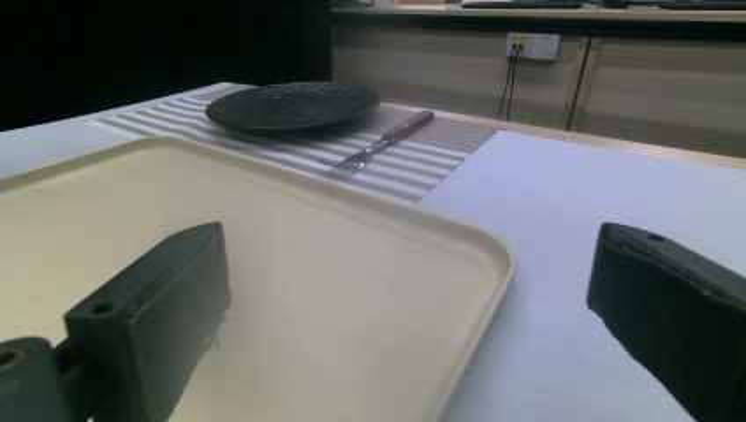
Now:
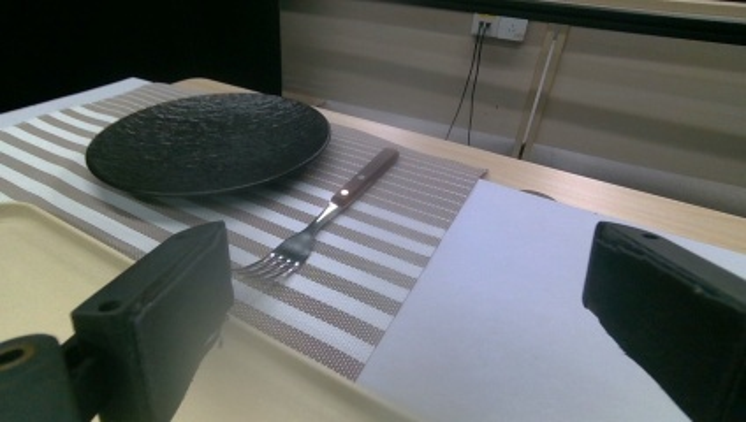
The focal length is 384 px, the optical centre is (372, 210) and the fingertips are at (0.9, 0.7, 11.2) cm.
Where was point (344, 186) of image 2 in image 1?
[391, 129]
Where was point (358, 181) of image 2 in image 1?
[402, 127]
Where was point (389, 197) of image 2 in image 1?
[426, 138]
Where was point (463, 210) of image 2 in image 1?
[484, 145]
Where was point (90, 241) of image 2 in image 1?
[218, 154]
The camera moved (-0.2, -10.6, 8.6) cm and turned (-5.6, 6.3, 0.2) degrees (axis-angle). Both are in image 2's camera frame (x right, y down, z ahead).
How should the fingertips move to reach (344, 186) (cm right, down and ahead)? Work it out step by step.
In image 1: (391, 129)
Lens distortion: small
With the camera's turn undone = (391, 129) rotated by (5.6, -6.3, -0.2) degrees = (348, 89)
Shift in y = 89 − 186 = -97 px
Pixels from centre = 89 − 210 = -121 px
Depth = (focal length × move down − pixels from centre × move ahead) / shift = (384 × (-10.6) − (-121) × 8.6) / (-97) = (-4070.4 − (-1040.6)) / (-97) = -3029.8 / (-97) = 31.2 cm
Right of the camera = (x − centre x) × depth / focal length = (344 − 372) × 31.2 / 384 = -2.3 cm
Down from the camera = (y − centre y) × depth / focal length = (186 − 210) × 31.2 / 384 = -1.9 cm
Offset = (right, down, depth) − fingertips = (-2.3, -1.9, 31.2) − (0.9, 0.7, 11.2) = (-3.2, -2.6, 20.0) cm
If I closed now, would that point be between the fingertips? no
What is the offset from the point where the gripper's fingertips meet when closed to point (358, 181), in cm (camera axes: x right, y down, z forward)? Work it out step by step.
In image 1: (402, 127)
Lens distortion: small
With the camera's turn undone = (402, 127) rotated by (5.6, -6.3, -0.2) degrees = (360, 87)
Shift in y = 87 − 181 = -94 px
Pixels from centre = 87 − 210 = -123 px
Depth = (focal length × move down − pixels from centre × move ahead) / shift = (384 × (-10.6) − (-123) × 8.6) / (-94) = (-4070.4 − (-1057.8)) / (-94) = -3012.6 / (-94) = 32.0 cm
Right of the camera = (x − centre x) × depth / focal length = (358 − 372) × 32.0 / 384 = -1.2 cm
Down from the camera = (y − centre y) × depth / focal length = (181 − 210) × 32.0 / 384 = -2.4 cm
Offset = (right, down, depth) − fingertips = (-1.2, -2.4, 32.0) − (0.9, 0.7, 11.2) = (-2.1, -3.1, 20.8) cm
If I closed now, would that point be between the fingertips? no
